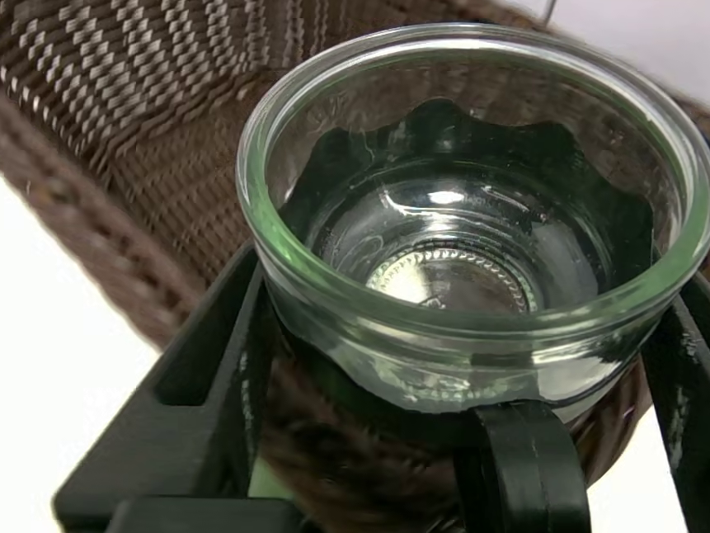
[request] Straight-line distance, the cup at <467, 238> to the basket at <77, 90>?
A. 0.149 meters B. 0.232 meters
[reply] B.
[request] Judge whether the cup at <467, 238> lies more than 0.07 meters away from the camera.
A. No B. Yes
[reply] B.
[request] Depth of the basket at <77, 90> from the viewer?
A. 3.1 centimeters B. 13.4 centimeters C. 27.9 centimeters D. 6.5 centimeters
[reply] C.
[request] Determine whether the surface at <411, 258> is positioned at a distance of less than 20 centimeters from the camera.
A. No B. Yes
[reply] B.
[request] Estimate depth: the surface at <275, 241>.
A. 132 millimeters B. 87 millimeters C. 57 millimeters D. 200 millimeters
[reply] B.
